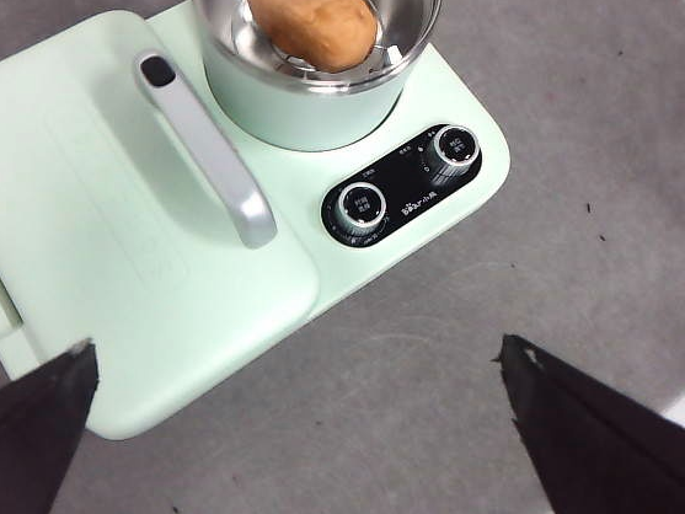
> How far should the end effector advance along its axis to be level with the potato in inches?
About 10.5 inches, forward only.
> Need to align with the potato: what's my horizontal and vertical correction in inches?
Adjust 0.4 inches to the right and 2.5 inches up.
